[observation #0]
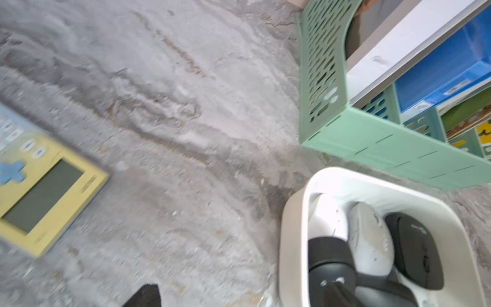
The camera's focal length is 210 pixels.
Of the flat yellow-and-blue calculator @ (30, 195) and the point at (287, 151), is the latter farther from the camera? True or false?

True.

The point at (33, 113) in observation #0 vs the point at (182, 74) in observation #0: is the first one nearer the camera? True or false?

True.

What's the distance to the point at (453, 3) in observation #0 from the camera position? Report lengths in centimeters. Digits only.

18.8

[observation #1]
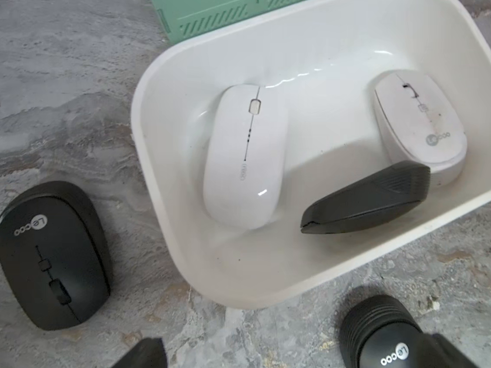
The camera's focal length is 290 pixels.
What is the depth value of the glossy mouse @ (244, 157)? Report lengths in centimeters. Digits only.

21.2

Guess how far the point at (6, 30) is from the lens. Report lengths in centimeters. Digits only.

28.5

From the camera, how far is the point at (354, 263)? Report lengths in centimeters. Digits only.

16.3

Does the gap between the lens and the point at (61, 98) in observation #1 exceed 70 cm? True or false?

False.

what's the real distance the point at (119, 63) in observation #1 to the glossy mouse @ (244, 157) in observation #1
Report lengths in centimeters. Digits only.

14.6

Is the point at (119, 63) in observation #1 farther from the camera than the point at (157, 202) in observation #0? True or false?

True.

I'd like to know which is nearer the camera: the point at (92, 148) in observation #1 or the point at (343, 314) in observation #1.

point at (343, 314) in observation #1

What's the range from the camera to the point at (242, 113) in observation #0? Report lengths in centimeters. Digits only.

29.7

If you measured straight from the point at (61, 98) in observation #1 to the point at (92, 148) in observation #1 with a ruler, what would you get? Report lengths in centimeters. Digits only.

4.9

